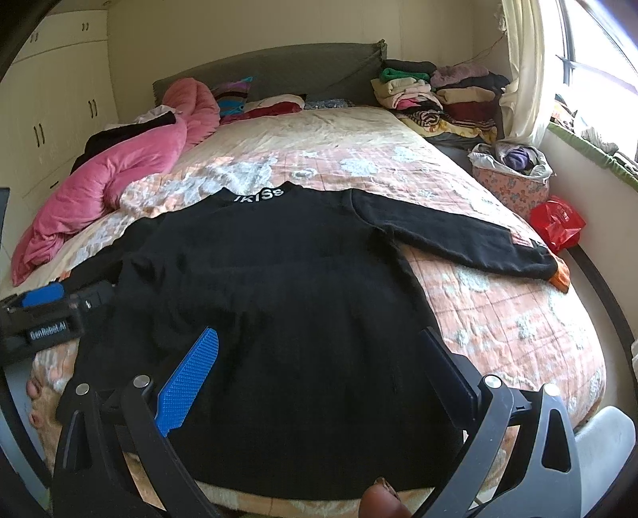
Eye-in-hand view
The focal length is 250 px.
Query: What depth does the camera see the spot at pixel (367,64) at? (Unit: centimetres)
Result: 150.8 centimetres
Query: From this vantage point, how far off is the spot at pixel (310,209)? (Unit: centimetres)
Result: 39.0 centimetres
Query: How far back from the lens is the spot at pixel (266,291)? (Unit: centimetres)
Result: 25.8 centimetres
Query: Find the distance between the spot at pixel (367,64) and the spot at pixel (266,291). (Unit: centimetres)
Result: 213.1 centimetres
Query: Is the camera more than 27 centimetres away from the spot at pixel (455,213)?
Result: Yes
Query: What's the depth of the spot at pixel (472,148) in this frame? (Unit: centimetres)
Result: 131.5 centimetres
